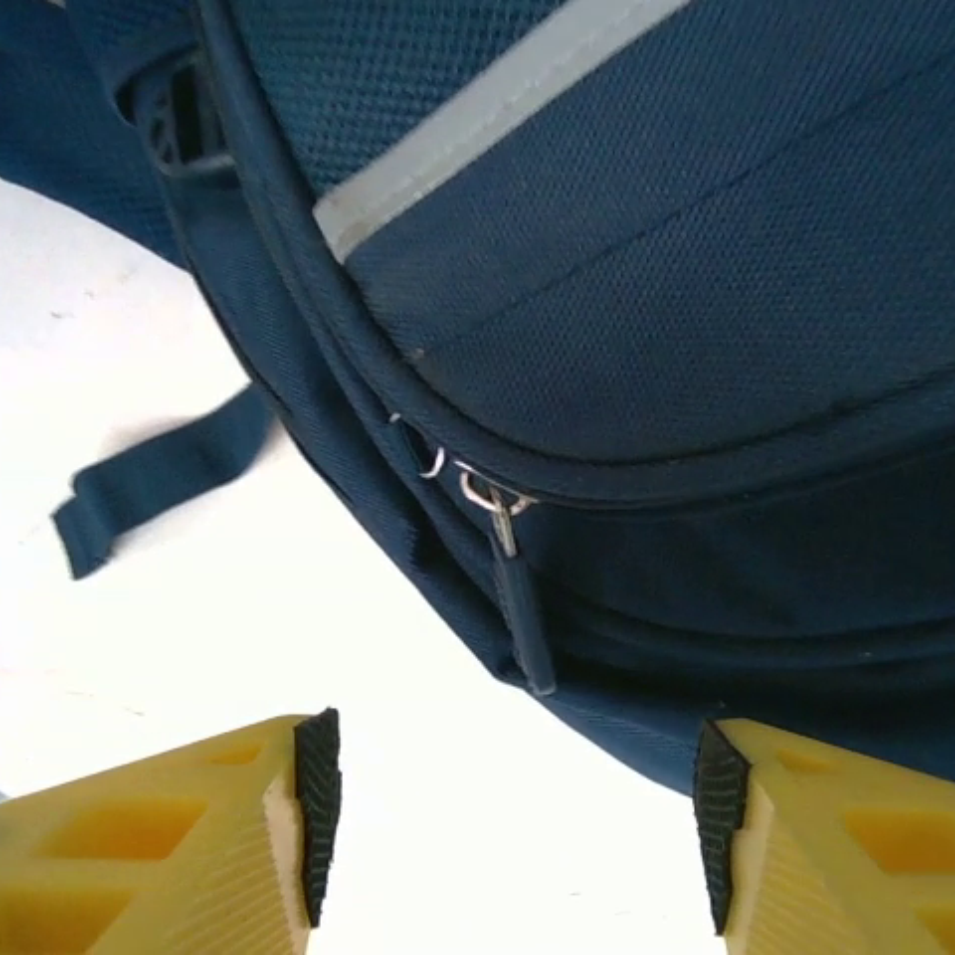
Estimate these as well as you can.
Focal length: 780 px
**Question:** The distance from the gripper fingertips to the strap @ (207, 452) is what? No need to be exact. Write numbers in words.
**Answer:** one hundred ninety millimetres

